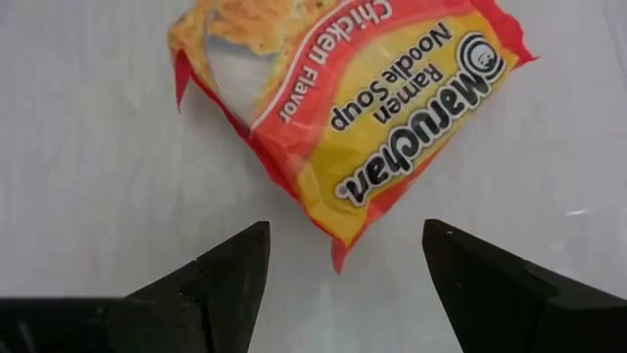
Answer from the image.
Distance between end-effector fingertips and the packet at pixel (347, 82)? [metres] Roughly is fine.

0.06

